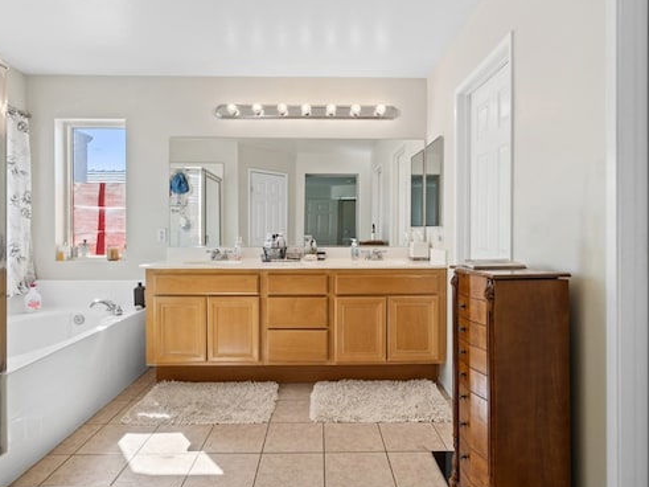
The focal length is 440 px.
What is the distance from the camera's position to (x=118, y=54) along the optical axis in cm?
316

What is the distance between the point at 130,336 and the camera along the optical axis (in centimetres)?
328

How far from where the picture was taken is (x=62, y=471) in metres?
2.12

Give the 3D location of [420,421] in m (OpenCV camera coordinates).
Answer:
(0.57, 1.05, 2.63)

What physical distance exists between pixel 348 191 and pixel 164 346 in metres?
1.85

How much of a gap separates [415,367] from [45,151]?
343 cm

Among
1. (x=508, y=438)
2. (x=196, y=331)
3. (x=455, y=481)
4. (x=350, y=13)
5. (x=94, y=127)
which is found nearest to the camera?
(x=508, y=438)

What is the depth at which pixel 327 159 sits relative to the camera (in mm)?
3668

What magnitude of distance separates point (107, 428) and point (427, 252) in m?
2.44

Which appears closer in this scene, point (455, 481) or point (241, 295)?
point (455, 481)

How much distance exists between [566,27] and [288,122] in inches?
95.6

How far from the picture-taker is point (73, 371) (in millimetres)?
2543

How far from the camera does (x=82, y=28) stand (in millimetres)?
2748

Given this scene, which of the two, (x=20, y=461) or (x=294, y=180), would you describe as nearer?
(x=20, y=461)

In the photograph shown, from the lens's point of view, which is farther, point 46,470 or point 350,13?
point 350,13

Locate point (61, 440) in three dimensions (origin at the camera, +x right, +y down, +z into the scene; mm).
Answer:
(-1411, 1052, 2410)

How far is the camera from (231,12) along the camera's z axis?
8.27 feet

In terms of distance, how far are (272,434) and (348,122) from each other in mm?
2453

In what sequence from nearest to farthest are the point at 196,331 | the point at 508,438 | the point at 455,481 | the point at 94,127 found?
the point at 508,438
the point at 455,481
the point at 196,331
the point at 94,127

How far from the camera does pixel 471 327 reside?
1636mm

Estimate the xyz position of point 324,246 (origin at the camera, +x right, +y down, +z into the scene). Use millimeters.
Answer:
(2, 26, 3724)

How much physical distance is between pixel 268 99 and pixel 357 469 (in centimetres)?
280

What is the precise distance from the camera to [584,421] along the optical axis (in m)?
1.49
